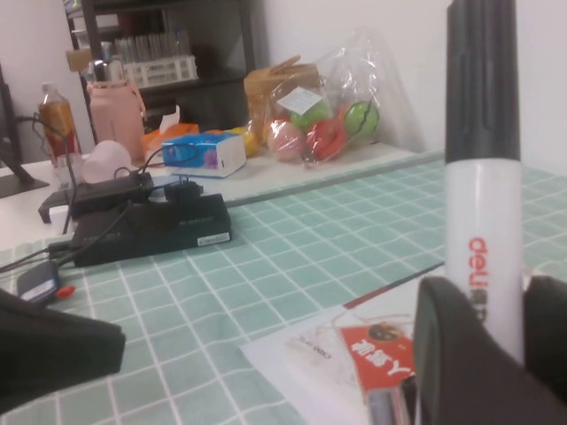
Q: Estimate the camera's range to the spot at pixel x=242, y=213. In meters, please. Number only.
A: 0.801
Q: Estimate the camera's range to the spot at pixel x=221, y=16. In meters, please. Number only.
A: 1.926
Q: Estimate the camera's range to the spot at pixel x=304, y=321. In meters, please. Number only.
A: 0.500
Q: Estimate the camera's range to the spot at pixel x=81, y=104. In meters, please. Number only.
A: 2.661
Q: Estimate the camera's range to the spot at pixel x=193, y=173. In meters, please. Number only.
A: 1.019
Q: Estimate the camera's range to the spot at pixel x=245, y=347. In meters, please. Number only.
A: 0.468
